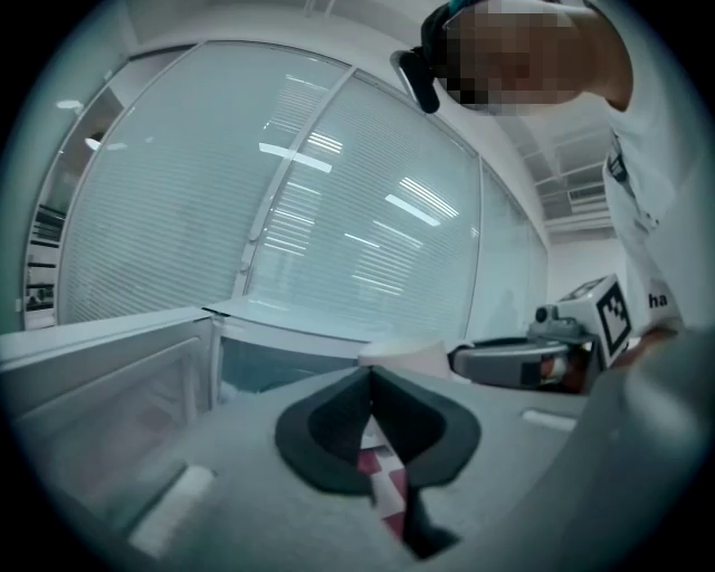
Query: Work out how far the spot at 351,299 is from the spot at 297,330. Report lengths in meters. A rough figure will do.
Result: The 3D distance between the spot at 351,299 and the spot at 297,330 comes to 0.38 m.
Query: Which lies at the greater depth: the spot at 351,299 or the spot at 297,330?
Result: Of the spot at 351,299 and the spot at 297,330, the one sitting further away is the spot at 351,299.
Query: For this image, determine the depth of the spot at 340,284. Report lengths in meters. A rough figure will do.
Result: The spot at 340,284 lies at roughly 0.59 m from the camera.
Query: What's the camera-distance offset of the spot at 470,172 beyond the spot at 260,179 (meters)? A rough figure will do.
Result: Behind the spot at 260,179, at a greater camera distance, sits the spot at 470,172, by 0.45 m.
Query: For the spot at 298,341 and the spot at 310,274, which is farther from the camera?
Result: In this photo, of the spot at 298,341 and the spot at 310,274, the more distant one is the spot at 310,274.
